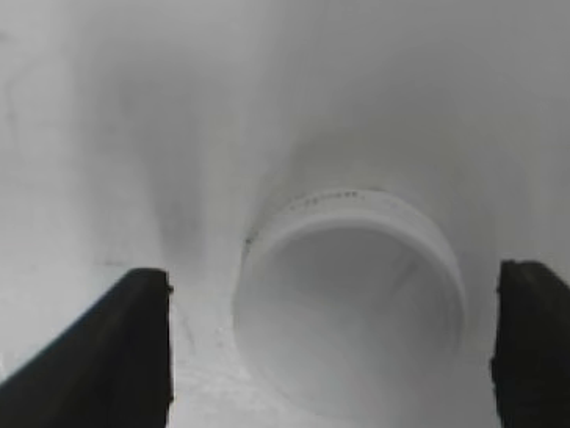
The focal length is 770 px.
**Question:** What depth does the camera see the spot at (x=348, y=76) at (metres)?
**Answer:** approximately 0.113 m

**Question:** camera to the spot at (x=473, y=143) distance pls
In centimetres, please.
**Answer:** approximately 11.5 cm

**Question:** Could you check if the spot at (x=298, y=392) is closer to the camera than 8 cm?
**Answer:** no

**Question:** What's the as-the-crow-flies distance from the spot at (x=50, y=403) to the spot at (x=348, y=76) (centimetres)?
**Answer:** approximately 6.0 cm

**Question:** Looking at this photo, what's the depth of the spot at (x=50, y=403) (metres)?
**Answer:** approximately 0.084 m

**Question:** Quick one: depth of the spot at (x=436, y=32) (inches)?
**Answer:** approximately 4.3 in

